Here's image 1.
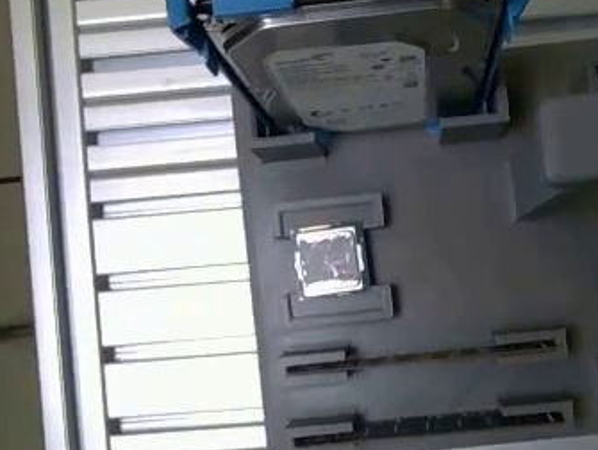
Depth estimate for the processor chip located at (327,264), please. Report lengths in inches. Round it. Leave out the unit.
14

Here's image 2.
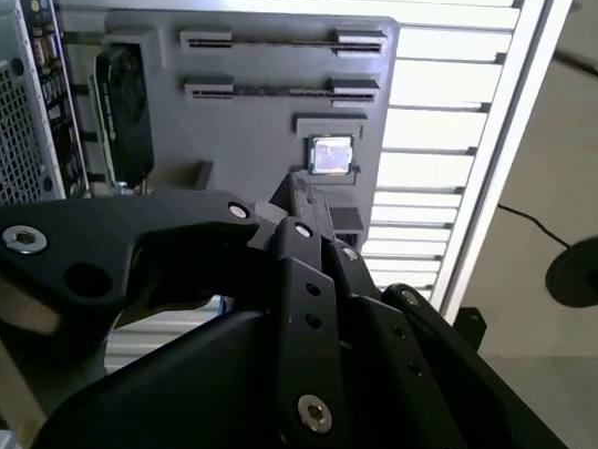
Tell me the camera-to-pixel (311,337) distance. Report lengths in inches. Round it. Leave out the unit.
3

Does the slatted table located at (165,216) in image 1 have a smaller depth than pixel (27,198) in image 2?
No

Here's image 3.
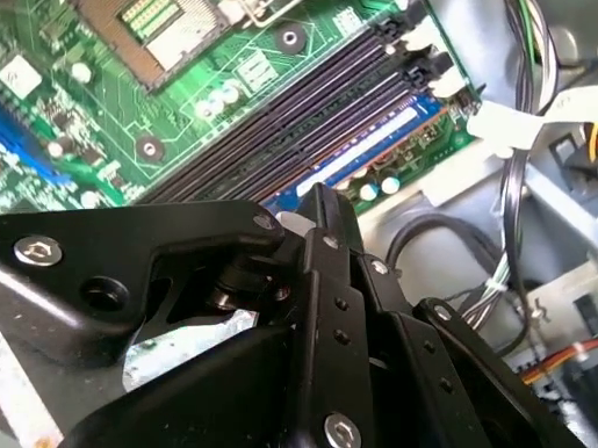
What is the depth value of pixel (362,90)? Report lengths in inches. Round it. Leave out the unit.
7

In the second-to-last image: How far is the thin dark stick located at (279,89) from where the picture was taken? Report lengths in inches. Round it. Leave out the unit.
13

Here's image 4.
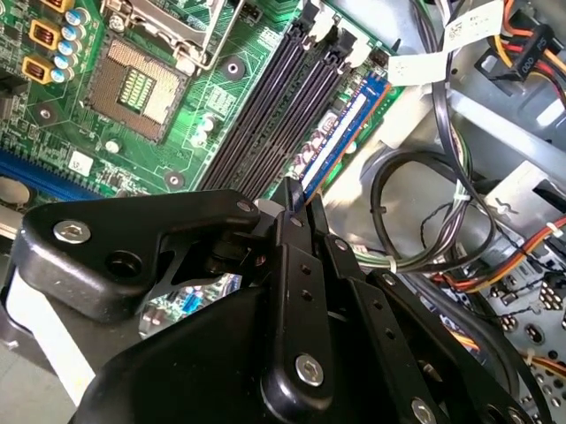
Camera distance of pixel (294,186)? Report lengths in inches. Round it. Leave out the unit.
6

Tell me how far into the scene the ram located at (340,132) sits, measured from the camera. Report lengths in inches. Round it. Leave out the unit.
7

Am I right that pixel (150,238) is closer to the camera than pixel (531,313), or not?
Yes

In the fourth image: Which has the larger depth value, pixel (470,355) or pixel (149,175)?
pixel (149,175)

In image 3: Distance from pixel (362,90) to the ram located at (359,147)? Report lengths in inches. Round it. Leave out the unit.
1

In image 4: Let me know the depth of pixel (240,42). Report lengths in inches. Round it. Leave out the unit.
7

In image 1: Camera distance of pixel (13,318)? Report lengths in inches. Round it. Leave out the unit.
51

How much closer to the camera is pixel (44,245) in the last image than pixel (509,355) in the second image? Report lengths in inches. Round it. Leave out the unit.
67

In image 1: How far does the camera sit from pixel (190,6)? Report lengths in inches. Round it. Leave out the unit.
9

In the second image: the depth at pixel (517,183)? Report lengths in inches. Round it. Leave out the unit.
52

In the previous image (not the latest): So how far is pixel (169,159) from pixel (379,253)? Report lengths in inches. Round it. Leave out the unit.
4

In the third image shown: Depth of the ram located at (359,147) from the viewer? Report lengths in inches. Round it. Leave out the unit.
7

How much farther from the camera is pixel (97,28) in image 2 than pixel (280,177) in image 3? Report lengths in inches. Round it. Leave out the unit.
4

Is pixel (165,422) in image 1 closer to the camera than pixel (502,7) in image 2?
No

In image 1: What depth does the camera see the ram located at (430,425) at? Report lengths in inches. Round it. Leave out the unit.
14

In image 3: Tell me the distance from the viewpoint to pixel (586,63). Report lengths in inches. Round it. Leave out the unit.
7

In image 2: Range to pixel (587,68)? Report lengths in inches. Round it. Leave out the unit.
22

